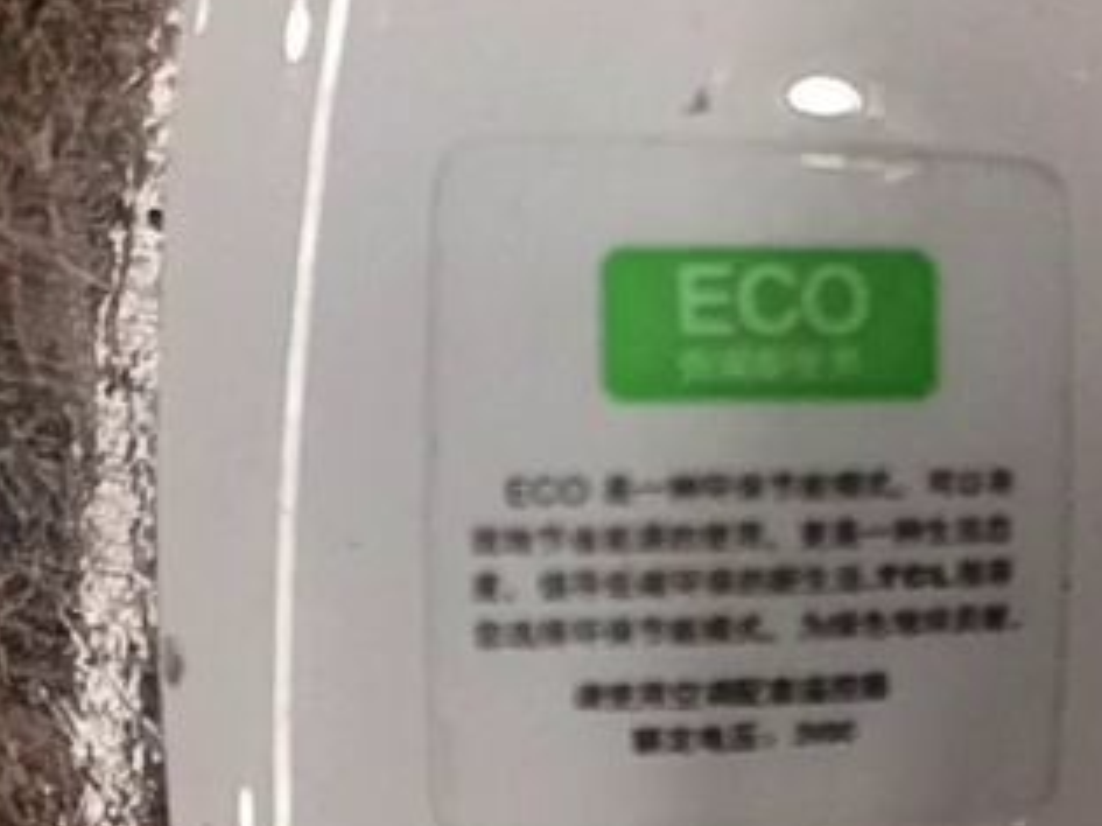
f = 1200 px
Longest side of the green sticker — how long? 1.6 cm.
